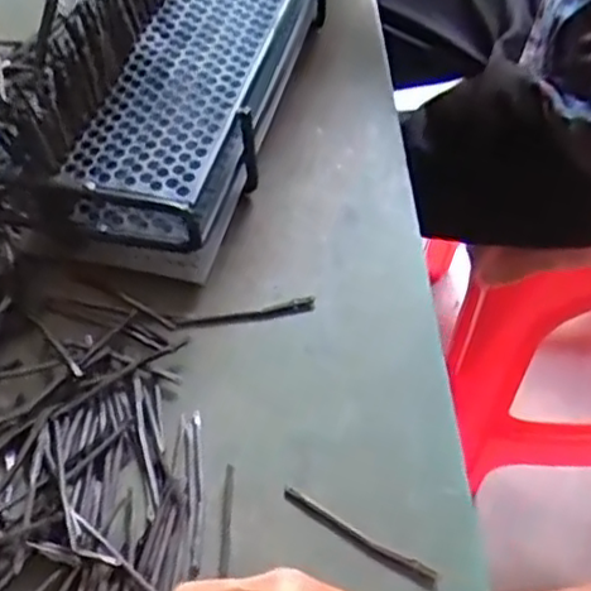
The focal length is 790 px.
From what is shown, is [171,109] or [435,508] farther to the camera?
[171,109]

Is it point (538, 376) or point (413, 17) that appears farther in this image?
point (538, 376)

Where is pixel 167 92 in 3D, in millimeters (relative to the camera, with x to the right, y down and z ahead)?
(-89, -142, 559)

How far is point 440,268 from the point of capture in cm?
135.5

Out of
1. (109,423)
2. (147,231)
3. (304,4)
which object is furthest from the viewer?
(304,4)

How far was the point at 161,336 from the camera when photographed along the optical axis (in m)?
0.52

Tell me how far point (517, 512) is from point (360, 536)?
2.311ft

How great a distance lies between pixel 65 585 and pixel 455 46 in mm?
732

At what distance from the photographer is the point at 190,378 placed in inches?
19.65

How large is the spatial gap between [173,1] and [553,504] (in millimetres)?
815

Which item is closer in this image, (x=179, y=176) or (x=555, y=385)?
(x=179, y=176)

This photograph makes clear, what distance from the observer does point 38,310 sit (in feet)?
1.78

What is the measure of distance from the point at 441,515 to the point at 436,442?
0.04m

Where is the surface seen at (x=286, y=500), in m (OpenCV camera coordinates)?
(-0.005, 0.118, 0.453)

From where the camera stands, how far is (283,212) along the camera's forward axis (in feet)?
1.92

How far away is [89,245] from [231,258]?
98mm

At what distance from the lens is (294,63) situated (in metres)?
0.64

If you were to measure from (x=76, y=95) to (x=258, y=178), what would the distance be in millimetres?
139

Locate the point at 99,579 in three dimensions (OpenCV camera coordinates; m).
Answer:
(-0.104, 0.150, 0.418)

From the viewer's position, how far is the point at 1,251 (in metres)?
0.57

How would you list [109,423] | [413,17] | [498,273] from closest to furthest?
[109,423], [498,273], [413,17]

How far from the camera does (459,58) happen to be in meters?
0.93

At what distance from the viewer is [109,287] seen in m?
0.55
